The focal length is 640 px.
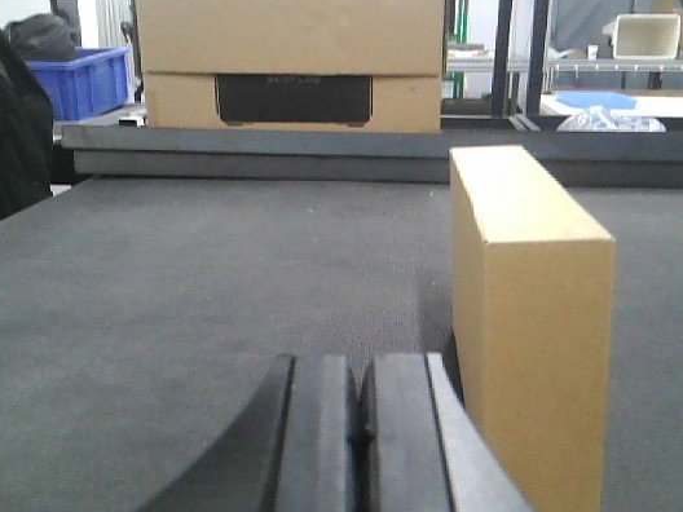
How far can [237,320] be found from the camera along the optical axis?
0.544 metres

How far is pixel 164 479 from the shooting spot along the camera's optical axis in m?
0.364

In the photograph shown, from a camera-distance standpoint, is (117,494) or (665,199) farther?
(665,199)

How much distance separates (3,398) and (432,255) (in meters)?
0.420

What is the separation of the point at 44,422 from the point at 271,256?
31.2cm

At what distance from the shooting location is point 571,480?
0.308 meters

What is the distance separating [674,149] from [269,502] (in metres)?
1.009

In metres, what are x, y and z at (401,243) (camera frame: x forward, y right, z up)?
(0.725, 0.069, 0.014)

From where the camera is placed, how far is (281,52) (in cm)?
95.7

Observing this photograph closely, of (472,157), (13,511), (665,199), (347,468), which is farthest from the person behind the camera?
(665,199)

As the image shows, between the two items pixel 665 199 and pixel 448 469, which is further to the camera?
pixel 665 199

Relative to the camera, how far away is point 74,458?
38.1cm

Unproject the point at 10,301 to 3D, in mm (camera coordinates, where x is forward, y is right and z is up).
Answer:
(590, -298, -41)

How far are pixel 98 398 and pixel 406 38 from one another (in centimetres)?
70.9

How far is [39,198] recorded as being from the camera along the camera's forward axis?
1.180 metres

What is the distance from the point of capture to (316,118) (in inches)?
39.17

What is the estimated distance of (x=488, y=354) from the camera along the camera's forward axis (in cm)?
28.6

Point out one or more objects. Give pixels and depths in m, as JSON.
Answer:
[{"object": "blue crate", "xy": [79, 76], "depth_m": 1.593}, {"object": "brown carton", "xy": [291, 56], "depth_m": 0.959}]
